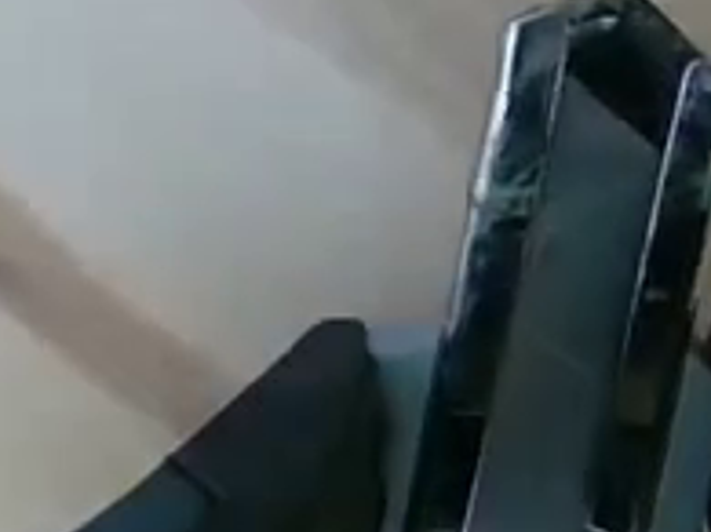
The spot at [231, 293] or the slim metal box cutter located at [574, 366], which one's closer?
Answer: the slim metal box cutter located at [574, 366]
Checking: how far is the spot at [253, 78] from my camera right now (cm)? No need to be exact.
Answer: 13 cm
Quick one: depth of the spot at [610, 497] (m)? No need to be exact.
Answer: 0.10 m
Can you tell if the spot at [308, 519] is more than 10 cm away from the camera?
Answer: no
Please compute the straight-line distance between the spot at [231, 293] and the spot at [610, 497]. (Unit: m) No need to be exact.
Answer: 0.05 m
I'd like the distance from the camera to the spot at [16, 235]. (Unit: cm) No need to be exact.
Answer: 13 cm
